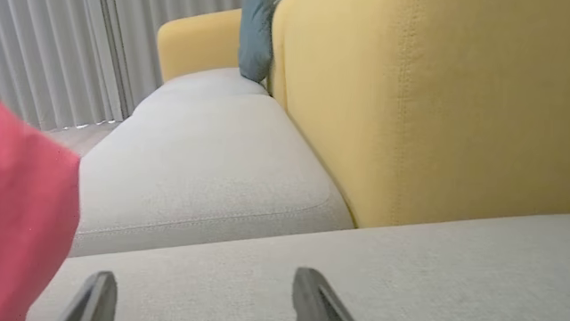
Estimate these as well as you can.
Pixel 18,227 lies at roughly 5.7 inches from the camera.
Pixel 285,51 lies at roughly 63.3 inches from the camera.
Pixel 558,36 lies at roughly 21.6 inches from the camera.
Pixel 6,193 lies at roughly 5.7 inches from the camera.
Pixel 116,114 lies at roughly 145.2 inches from the camera.
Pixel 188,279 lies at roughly 14.5 inches from the camera.
